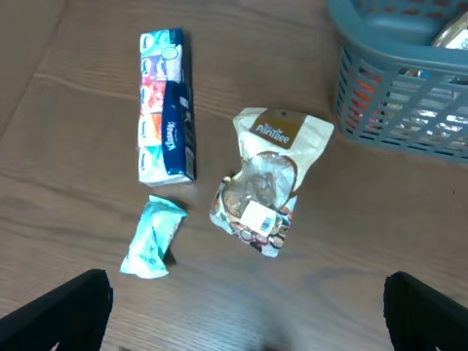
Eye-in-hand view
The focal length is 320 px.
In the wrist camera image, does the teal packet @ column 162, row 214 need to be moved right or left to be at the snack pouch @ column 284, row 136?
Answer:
right
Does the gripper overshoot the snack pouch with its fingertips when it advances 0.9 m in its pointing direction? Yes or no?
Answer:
yes
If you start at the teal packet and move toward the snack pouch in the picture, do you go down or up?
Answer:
up
